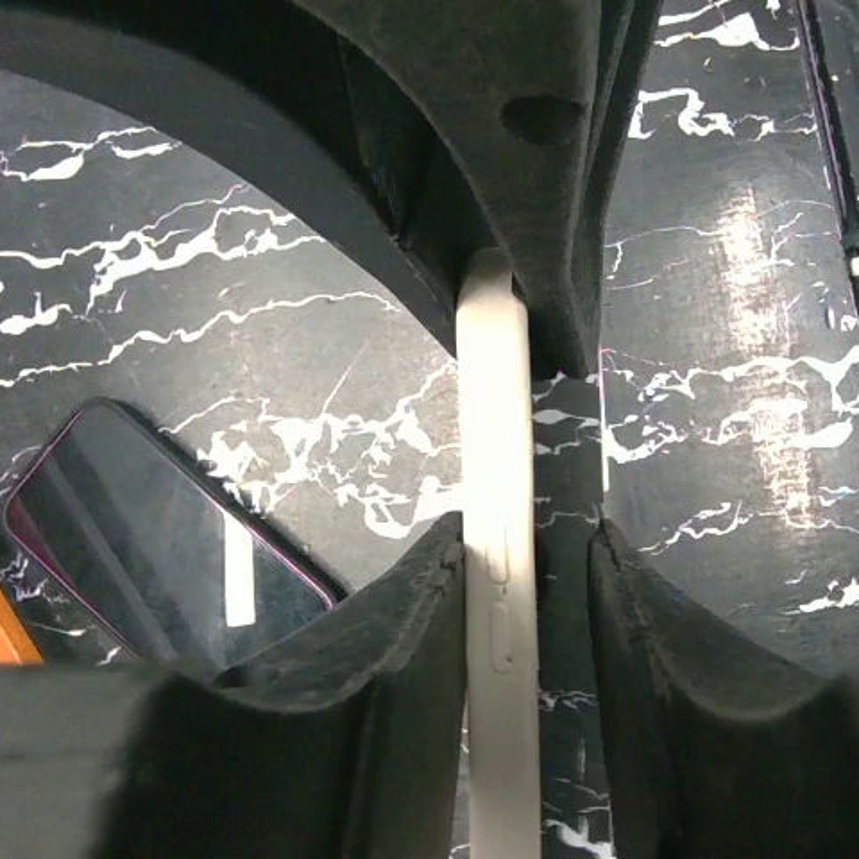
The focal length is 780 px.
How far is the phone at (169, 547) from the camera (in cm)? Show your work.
True size: about 7.5 cm
Opposite edges: (104, 623), (221, 488)
Size in the image = sqrt((221 - 104)^2 + (623 - 488)^2) = 179 px
Distance = focal length * true size / size in the image = 780 * 7.5 / 179 = 32.7 cm
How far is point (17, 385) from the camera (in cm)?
34.7
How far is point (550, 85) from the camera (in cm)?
6.9
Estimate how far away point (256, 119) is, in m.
0.077
